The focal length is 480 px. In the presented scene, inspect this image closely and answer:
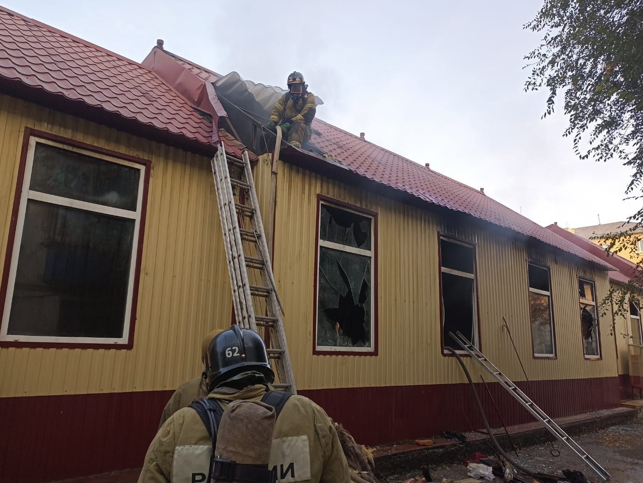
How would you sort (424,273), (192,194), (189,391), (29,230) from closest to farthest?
(189,391), (29,230), (192,194), (424,273)

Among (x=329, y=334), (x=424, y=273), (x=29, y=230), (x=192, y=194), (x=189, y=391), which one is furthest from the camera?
(x=424, y=273)

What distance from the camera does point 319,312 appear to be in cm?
688

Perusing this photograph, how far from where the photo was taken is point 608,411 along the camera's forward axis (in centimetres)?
1309

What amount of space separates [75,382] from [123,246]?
4.70 ft

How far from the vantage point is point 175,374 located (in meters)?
5.30

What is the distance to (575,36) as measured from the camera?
25.4 feet

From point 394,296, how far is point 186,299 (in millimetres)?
3654

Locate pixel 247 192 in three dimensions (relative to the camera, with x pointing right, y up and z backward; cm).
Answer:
(-94, 62, -610)

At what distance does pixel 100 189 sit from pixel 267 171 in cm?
215

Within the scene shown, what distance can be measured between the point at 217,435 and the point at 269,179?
499 centimetres

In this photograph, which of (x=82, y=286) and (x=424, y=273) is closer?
(x=82, y=286)

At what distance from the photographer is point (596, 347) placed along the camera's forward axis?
44.9 ft

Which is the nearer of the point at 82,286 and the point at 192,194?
the point at 82,286

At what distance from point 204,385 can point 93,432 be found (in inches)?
77.4

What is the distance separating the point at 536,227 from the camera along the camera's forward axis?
14158 mm

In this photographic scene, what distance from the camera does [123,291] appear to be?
16.8 feet

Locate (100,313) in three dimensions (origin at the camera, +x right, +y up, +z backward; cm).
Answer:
(-226, -73, -493)

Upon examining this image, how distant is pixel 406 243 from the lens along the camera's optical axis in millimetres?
8335

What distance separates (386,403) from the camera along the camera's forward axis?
742 centimetres

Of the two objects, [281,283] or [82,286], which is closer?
[82,286]

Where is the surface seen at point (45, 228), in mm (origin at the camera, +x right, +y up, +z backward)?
(-2718, 131, -4741)

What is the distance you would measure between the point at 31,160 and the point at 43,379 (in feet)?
6.88
